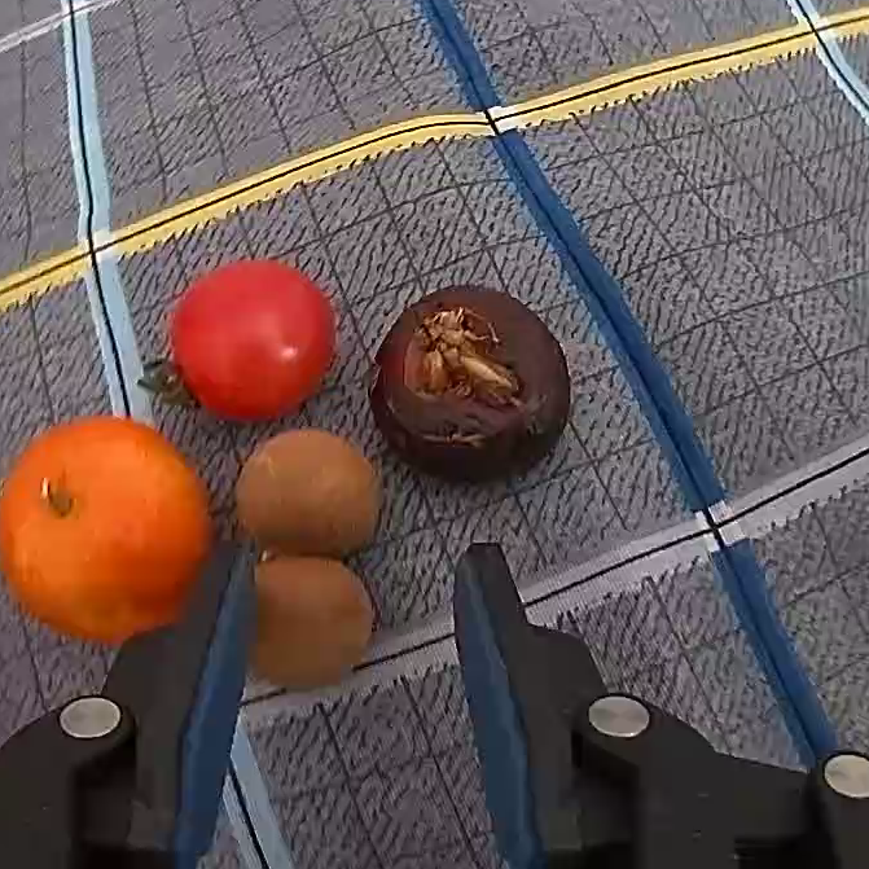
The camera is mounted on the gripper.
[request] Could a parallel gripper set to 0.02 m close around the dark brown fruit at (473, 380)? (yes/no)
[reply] No
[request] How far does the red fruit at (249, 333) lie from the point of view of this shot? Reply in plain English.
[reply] From the lens, the red fruit at (249, 333) is about 0.146 m away.
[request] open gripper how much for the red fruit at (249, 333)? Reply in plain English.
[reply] For the red fruit at (249, 333), the width is 0.031 m.
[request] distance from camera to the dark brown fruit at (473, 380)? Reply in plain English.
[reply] Measured from the camera, the dark brown fruit at (473, 380) is 0.139 m away.
